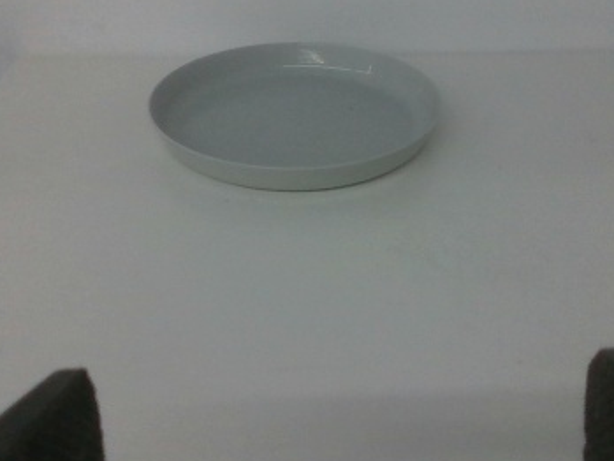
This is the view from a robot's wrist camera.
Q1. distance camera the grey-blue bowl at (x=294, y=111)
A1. Looking through the camera, the grey-blue bowl at (x=294, y=111) is about 52.8 cm away.

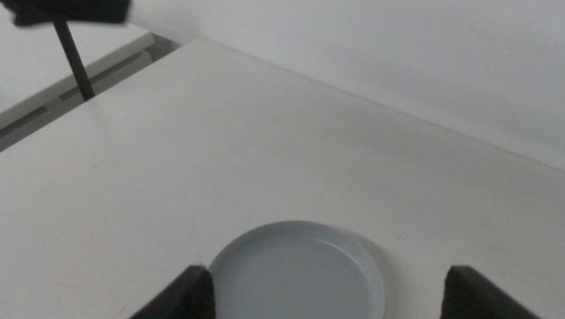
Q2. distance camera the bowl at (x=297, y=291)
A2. Looking through the camera, the bowl at (x=297, y=291) is about 52.3 cm away.

